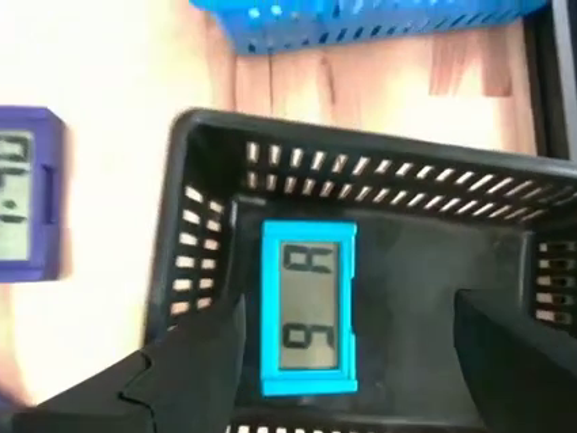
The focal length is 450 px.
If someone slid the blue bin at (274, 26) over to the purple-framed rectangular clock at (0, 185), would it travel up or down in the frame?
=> down
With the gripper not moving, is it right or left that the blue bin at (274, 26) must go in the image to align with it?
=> right
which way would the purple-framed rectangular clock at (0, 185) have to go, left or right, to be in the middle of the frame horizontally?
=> right
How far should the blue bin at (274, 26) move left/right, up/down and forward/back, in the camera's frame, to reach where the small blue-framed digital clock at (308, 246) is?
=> right: 0.4 inches / down: 2.9 inches / forward: 0.5 inches
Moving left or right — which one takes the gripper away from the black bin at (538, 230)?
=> left
